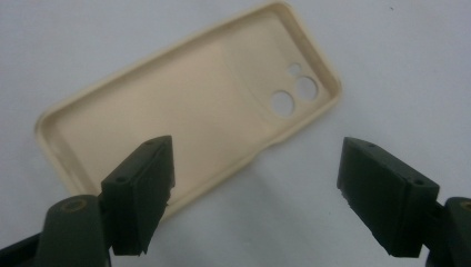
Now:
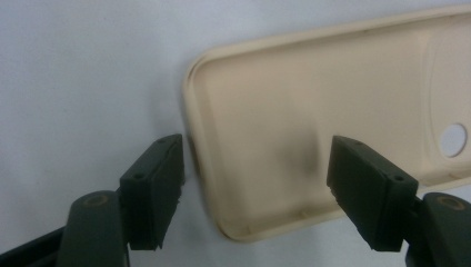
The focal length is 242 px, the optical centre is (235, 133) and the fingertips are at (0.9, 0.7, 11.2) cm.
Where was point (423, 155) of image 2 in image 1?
[262, 122]
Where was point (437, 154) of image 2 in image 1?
[273, 118]
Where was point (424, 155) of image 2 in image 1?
[263, 122]
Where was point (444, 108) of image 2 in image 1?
[263, 84]
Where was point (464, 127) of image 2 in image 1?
[285, 91]
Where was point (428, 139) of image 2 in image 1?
[261, 110]
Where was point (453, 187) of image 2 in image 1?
[294, 133]
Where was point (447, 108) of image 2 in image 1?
[264, 83]
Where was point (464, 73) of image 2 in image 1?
[264, 57]
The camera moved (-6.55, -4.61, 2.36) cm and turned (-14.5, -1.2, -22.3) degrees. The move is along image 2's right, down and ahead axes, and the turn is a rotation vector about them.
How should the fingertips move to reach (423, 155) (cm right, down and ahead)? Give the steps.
Match in image 1: (262, 122)
Lens distortion: small
With the camera's turn undone = (262, 122) rotated by (14.5, 1.2, 22.3) degrees = (283, 73)
Parallax in x = 283 - 423 = -140 px
Pixels from centre = 283 - 235 = 48 px
Depth = (focal length * move right - pixels from centre * move ahead) / parallax = (242 * (-6.55) - 48 * 2.36) / (-140) = (-1585.1 - 113.28) / (-140) = -1698.38 / (-140) = 12.1 cm
Right of the camera = (x - centre x) * depth / focal length = (423 - 235) * 12.1 / 242 = 9.4 cm
Down from the camera = (y - centre y) * depth / focal length = (155 - 133) * 12.1 / 242 = 1.1 cm
Offset = (right, down, depth) - fingertips = (9.4, 1.1, 12.1) - (0.9, 0.7, 11.2) = (8.5, 0.4, 0.9) cm
Between the fingers? no
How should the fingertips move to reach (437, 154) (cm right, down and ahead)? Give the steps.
Match in image 1: (273, 118)
Lens distortion: small
With the camera's turn undone = (273, 118) rotated by (14.5, 1.2, 22.3) degrees = (295, 73)
Parallax in x = 295 - 437 = -142 px
Pixels from centre = 295 - 235 = 60 px
Depth = (focal length * move right - pixels from centre * move ahead) / parallax = (242 * (-6.55) - 60 * 2.36) / (-142) = (-1585.1 - 141.6) / (-142) = -1726.7 / (-142) = 12.2 cm
Right of the camera = (x - centre x) * depth / focal length = (437 - 235) * 12.2 / 242 = 10.2 cm
Down from the camera = (y - centre y) * depth / focal length = (154 - 133) * 12.2 / 242 = 1.1 cm
Offset = (right, down, depth) - fingertips = (10.2, 1.1, 12.2) - (0.9, 0.7, 11.2) = (9.3, 0.4, 1.0) cm
Between the fingers? no
